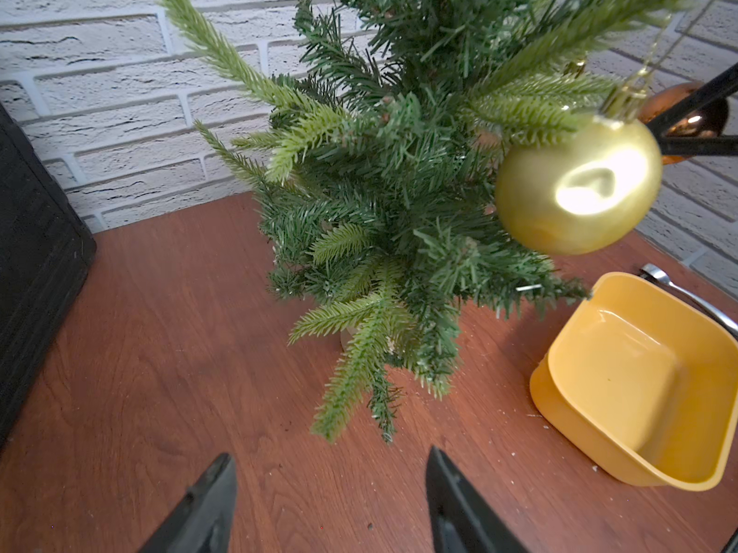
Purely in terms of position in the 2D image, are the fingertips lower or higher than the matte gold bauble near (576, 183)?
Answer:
lower
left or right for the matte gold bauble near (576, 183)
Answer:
right
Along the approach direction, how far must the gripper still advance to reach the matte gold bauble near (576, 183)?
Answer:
6.0 cm
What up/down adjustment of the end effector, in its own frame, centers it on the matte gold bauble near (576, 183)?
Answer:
up by 6.5 cm
